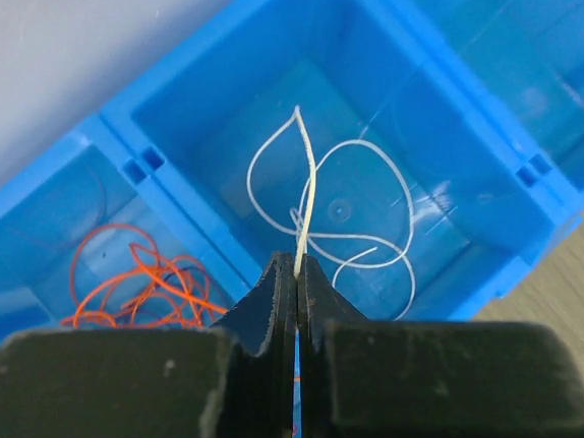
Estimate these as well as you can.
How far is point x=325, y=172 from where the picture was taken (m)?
0.314 metres

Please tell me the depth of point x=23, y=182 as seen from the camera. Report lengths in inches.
7.7 inches

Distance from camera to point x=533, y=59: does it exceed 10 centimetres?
Yep

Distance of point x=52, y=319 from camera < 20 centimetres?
Nope

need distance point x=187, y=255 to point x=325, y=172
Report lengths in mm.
123 millimetres

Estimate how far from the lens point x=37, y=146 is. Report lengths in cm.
22.5 centimetres

